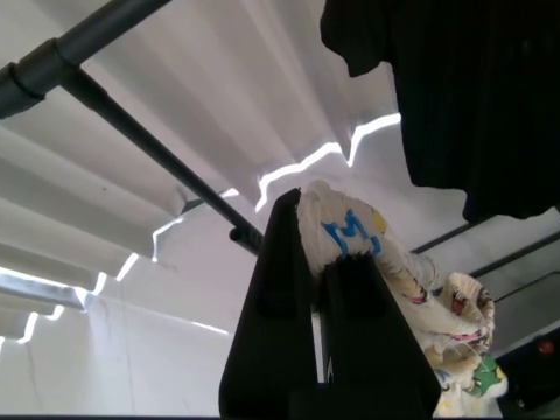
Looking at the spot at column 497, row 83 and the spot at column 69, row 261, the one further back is the spot at column 69, row 261.
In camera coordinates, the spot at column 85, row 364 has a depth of 1.5m.
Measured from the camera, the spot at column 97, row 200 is 1.4m away.
